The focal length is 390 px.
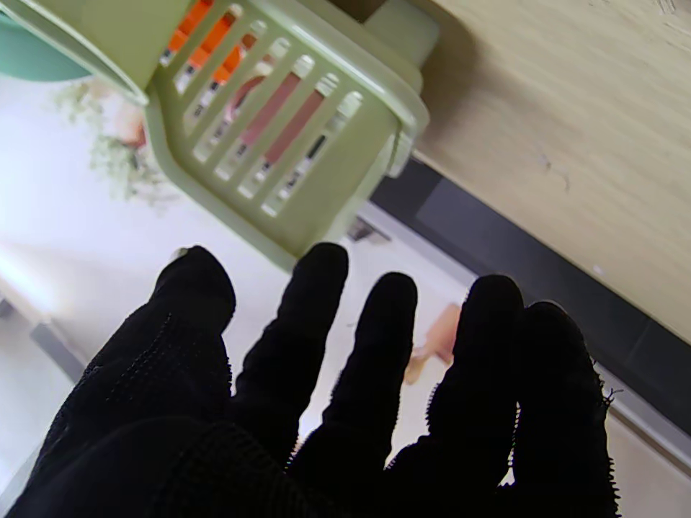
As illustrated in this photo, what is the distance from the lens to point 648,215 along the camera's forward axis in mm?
314

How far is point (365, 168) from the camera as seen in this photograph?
0.278 m

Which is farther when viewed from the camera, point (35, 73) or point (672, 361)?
point (672, 361)

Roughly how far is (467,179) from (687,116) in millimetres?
331

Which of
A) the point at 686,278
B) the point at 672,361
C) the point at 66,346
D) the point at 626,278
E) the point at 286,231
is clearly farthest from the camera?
the point at 66,346

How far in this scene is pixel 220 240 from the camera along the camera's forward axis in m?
0.786

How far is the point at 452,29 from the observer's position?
268 mm

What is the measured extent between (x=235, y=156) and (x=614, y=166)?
25.9 centimetres

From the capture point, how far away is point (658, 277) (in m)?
0.404

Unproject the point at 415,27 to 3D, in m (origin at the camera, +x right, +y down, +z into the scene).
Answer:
(0.046, -0.155, 0.270)

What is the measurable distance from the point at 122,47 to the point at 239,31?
8.3cm

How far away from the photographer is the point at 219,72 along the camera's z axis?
0.854 feet

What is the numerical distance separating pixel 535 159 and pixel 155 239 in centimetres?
71.1

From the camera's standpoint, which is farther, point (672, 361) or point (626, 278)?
point (672, 361)

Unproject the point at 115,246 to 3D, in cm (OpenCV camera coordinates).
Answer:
(-48.4, -2.6, 79.3)

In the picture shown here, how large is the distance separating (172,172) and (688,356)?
27.47 inches

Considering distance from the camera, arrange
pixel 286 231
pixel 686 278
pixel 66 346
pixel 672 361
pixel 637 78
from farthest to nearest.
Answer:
1. pixel 66 346
2. pixel 672 361
3. pixel 686 278
4. pixel 286 231
5. pixel 637 78

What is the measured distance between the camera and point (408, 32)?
0.270 meters

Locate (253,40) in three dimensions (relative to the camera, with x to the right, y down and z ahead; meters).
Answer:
(-0.062, -0.147, 0.265)

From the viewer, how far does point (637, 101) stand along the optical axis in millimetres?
219

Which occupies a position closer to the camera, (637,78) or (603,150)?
(637,78)

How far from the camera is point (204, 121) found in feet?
0.847

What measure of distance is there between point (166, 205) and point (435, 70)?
64.2cm
